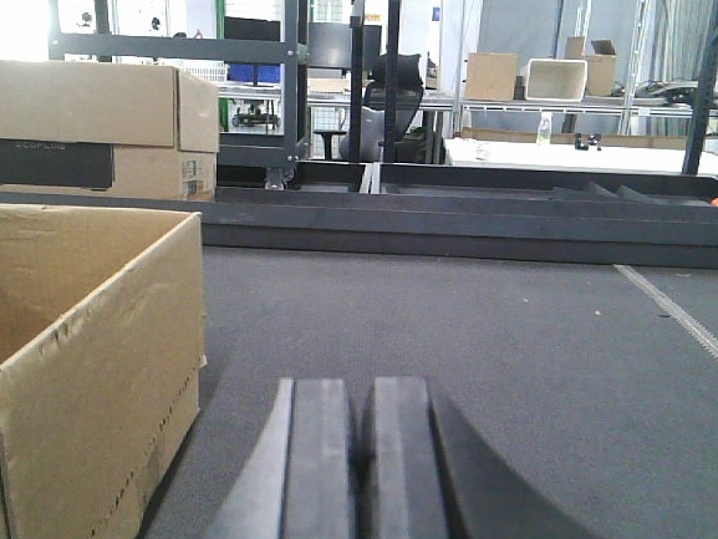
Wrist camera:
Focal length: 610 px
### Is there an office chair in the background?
Yes, there is a dark office chair in the background.

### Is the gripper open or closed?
The gripper looks closed, or very nearly so.

### The carton at (72, 350) from the box at (72, 125), distance? In cm, please. Roughly is fine. Reply in plain English.
It's about 85 centimeters.

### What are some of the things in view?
Cardboard boxes, an office chair, monitors, a white basket, a clear bottle, dark metal framing

### Which one is deeper in the image, the surface at (137, 402) or the box at (72, 125)? Reply in plain English.
The farther one is the box at (72, 125).

### I'd like to know the distance between the surface at (428, 342) and the surface at (54, 131). In cm, please. Roughly is fine. Reply in plain English.
Best guess: 74 centimeters.

### Tell me the distance from the viewpoint to the carton at (72, 350). In cm, please. Roughly is fine. Reply in plain English.
Estimated at 31 centimeters.

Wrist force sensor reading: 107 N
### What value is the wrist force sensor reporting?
The wrist force sensor is reporting 107 N.

